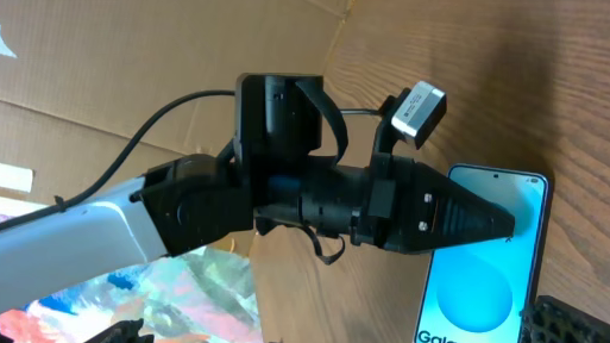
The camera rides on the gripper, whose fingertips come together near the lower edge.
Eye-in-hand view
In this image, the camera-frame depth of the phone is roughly 28.9cm.
